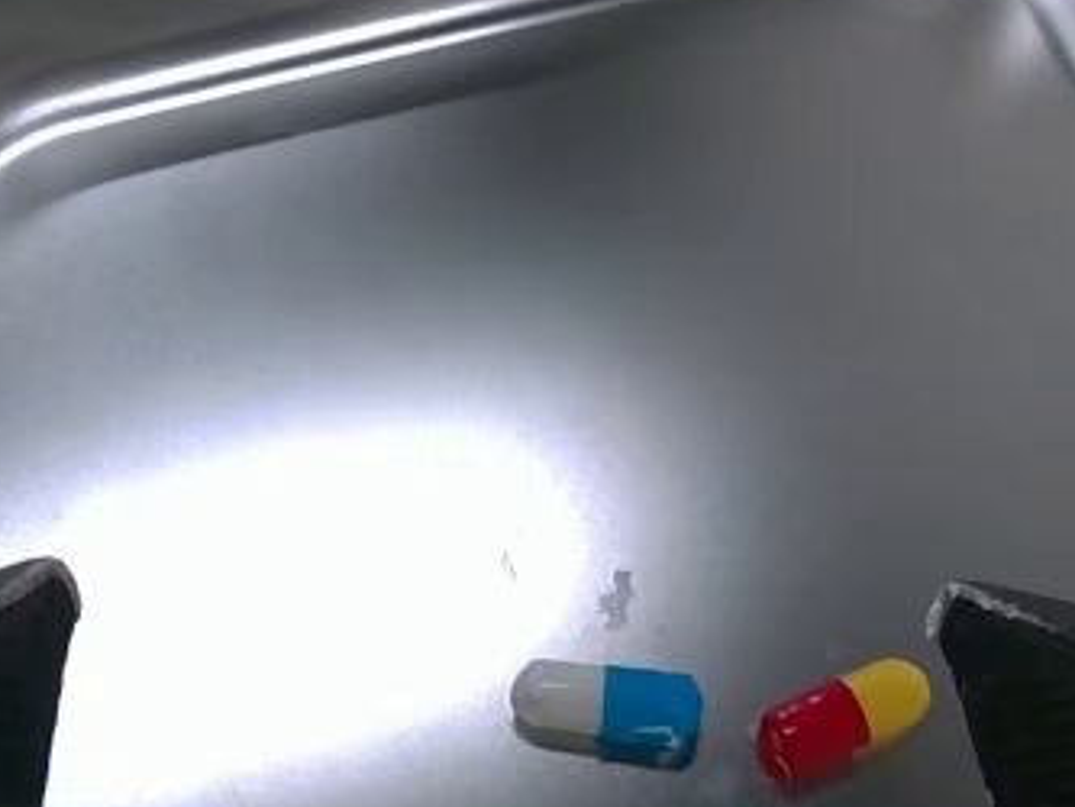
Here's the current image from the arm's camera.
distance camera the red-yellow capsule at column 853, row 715 Roughly 5 in.
